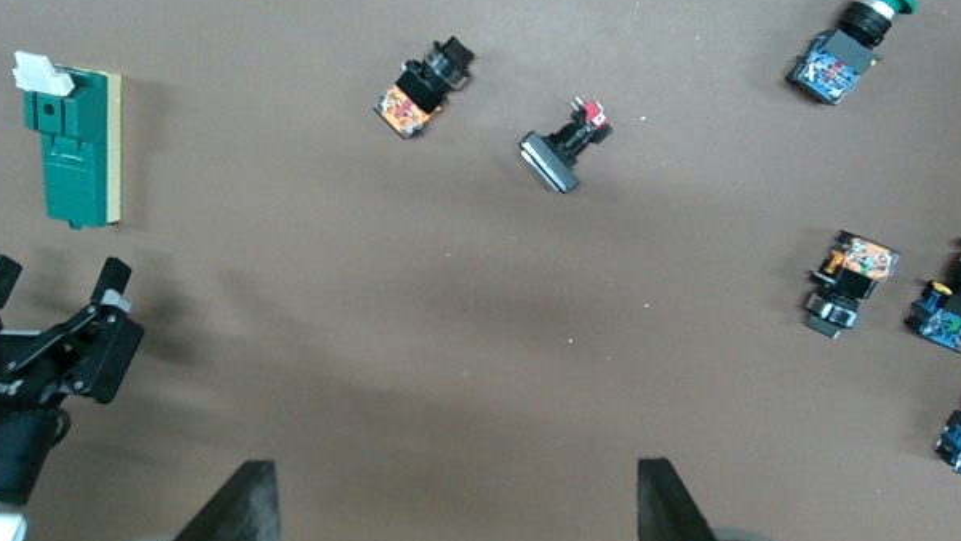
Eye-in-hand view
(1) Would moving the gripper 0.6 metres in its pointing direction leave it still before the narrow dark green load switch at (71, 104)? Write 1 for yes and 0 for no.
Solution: 0
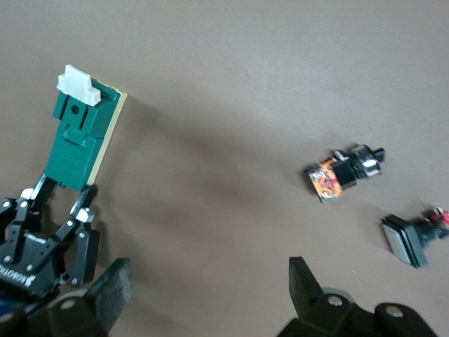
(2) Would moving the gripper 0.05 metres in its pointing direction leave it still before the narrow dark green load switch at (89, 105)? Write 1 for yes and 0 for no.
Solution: 1
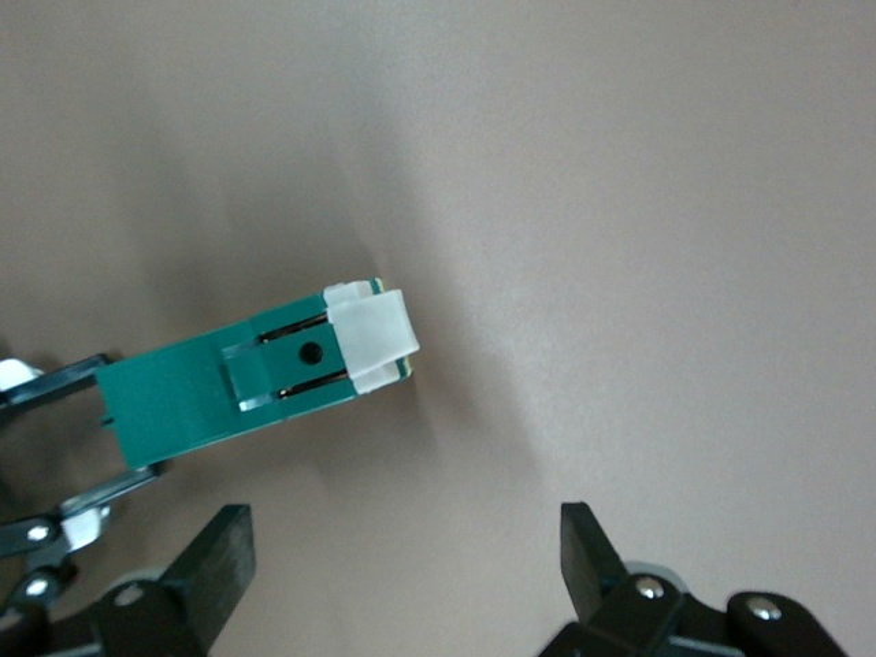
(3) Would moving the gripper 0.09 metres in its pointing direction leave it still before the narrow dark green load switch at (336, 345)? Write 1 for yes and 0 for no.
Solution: 0
